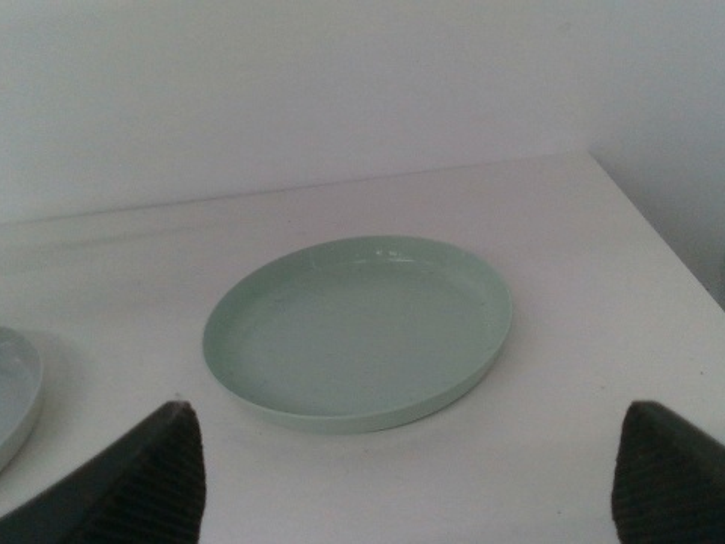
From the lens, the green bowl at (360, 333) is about 17 inches away.
